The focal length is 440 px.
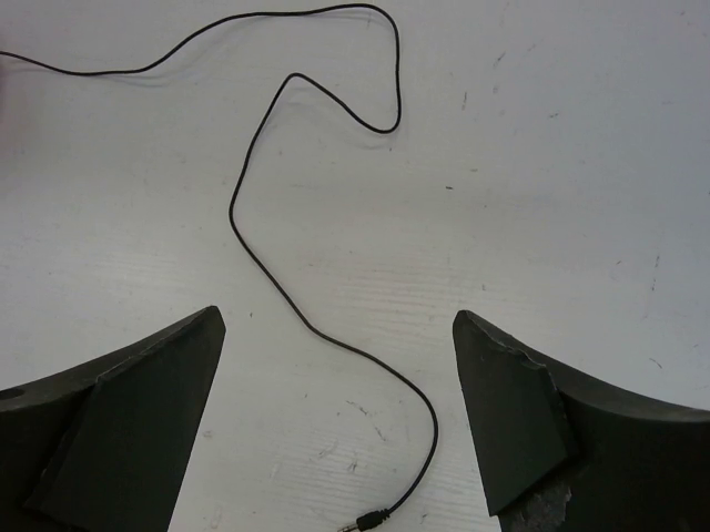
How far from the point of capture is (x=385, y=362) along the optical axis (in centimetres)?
28.3

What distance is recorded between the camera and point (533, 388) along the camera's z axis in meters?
0.089

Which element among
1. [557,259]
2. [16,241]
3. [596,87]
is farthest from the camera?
[16,241]

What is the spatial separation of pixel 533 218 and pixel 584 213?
33 mm

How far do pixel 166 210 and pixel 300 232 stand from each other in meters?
0.106

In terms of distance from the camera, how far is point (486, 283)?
0.285 metres

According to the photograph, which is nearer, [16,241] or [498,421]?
[498,421]

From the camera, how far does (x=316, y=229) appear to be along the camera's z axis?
1.010 feet

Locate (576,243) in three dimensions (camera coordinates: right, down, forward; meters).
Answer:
(0.145, -0.019, 0.283)

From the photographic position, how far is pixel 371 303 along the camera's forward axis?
0.292m

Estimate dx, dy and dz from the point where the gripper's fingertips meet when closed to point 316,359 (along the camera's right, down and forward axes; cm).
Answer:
(-1.9, 4.1, 14.0)

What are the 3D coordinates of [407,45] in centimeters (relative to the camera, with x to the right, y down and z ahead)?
(4.0, -17.3, 32.9)

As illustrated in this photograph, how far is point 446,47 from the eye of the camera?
324 mm

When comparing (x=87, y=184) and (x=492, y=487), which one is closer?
(x=492, y=487)

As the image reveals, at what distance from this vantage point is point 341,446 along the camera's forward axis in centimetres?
27.6

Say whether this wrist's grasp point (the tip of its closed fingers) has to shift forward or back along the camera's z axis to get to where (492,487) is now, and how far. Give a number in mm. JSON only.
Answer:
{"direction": "back", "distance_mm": 37}

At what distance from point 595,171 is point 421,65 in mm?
146

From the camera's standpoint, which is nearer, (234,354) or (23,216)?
(234,354)

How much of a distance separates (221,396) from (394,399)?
11.6cm

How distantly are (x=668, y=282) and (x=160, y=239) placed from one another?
13.69 inches

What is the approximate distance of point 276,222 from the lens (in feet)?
1.026

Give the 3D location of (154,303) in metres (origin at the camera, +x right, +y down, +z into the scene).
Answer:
(-0.145, 0.022, 0.312)

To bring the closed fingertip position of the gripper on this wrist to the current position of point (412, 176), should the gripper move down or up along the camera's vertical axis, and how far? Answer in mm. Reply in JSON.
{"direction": "up", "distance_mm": 84}

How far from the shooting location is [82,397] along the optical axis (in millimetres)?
74

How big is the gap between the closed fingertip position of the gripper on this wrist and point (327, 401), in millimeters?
150

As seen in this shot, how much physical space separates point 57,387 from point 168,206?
272 mm

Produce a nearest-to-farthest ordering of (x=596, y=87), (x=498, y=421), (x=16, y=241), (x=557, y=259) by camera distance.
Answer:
(x=498, y=421) < (x=557, y=259) < (x=596, y=87) < (x=16, y=241)
